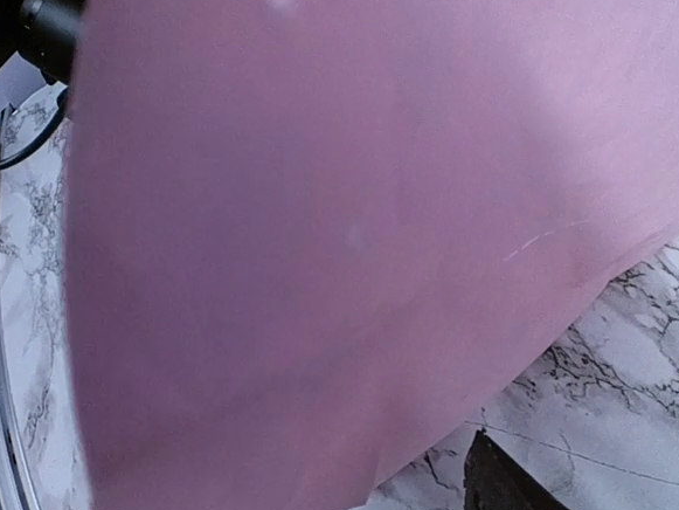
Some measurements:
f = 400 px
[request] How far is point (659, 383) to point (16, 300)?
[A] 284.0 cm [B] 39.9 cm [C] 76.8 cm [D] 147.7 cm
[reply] [B] 39.9 cm
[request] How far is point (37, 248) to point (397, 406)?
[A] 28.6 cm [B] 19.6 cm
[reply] [A] 28.6 cm
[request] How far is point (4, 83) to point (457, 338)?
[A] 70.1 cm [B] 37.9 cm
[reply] [A] 70.1 cm
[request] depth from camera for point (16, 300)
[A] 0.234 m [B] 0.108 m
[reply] [A] 0.234 m
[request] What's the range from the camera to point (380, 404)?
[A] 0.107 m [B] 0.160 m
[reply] [B] 0.160 m
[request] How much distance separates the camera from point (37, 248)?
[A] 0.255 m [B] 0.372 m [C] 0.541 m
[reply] [A] 0.255 m
